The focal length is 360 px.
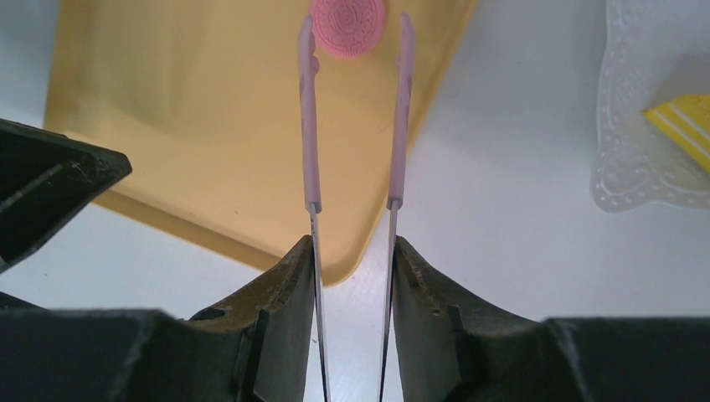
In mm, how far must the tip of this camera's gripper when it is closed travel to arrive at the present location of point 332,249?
104

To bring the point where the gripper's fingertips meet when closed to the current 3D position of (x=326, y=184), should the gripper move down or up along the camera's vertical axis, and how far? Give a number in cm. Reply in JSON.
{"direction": "up", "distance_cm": 2.8}

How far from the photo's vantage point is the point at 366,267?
0.254m

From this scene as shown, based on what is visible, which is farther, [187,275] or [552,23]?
[187,275]

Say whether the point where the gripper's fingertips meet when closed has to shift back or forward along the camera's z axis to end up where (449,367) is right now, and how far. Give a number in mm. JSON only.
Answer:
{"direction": "back", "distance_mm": 92}

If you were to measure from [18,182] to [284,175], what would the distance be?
0.130 meters

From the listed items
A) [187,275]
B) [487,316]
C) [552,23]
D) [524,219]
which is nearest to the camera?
[487,316]

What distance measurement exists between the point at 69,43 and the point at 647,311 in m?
0.423

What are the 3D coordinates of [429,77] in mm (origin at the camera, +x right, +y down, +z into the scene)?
(43, -74, 215)

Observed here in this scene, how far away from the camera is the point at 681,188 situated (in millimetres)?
217

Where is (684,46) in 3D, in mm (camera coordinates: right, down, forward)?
(182, -86, 200)

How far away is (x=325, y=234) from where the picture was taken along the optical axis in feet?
0.814

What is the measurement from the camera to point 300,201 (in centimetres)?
24.3

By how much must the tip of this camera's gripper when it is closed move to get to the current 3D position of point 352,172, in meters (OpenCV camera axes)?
(-0.002, -0.035, 0.086)

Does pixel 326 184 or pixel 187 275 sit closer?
pixel 326 184

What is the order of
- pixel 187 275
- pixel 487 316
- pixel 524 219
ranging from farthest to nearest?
1. pixel 187 275
2. pixel 524 219
3. pixel 487 316

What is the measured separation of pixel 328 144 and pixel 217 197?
0.281 ft

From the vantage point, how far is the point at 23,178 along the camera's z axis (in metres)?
0.156

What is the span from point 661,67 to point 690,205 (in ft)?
0.274

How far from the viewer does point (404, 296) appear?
0.334ft

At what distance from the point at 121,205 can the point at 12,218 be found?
0.097m

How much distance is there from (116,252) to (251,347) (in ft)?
0.882

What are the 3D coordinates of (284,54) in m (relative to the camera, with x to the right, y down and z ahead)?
(-0.045, -0.089, 0.217)

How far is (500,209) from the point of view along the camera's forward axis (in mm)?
236

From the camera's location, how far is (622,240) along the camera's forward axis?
0.776 feet

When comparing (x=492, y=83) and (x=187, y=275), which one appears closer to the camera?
(x=492, y=83)

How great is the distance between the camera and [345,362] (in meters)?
0.279
